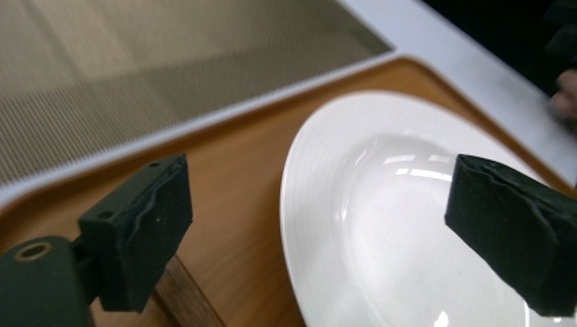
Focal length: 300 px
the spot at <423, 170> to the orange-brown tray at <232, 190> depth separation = 1.8 in
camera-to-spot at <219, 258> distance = 5.6 in
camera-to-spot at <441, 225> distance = 7.6 in
